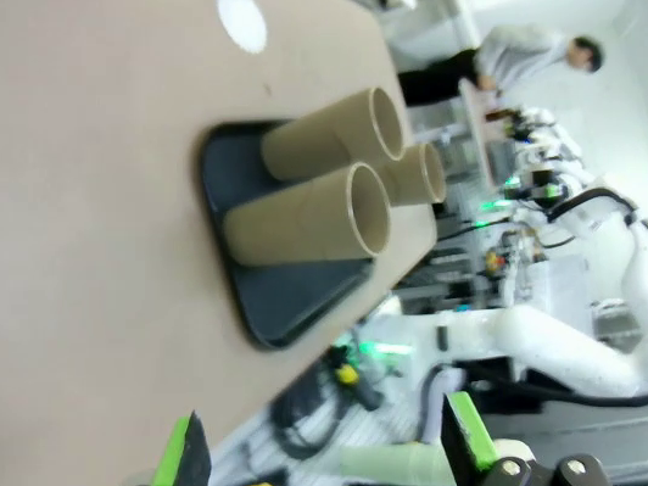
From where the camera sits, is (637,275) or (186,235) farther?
(637,275)

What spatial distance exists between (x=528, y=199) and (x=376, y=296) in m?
0.418

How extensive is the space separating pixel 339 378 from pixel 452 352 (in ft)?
0.857

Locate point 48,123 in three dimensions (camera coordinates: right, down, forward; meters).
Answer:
(-0.222, -0.098, 0.302)

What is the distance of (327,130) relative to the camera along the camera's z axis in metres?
0.479

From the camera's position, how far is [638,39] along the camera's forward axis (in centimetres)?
354.8

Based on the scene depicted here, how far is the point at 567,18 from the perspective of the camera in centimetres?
357.1

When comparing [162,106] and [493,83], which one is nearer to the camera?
[162,106]

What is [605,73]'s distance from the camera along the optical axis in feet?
13.545

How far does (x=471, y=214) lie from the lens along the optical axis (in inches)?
91.65

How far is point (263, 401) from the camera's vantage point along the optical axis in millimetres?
473

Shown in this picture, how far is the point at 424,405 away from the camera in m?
1.112

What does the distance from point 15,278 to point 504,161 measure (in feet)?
7.899

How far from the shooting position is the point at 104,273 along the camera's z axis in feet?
1.100

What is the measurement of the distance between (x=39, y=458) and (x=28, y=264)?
147 millimetres

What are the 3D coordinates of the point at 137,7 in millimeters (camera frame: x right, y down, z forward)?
(-192, -247, 391)

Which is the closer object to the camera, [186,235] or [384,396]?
[186,235]

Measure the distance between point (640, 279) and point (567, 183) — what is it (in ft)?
0.888

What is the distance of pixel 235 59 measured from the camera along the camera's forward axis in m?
0.521

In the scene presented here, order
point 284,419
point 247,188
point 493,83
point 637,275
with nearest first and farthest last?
point 247,188 < point 284,419 < point 637,275 < point 493,83

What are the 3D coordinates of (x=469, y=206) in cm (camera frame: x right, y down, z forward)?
(78.7, -19.7, 231.4)

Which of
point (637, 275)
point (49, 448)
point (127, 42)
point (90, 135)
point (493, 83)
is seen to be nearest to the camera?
point (49, 448)

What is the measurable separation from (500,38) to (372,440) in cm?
225.8
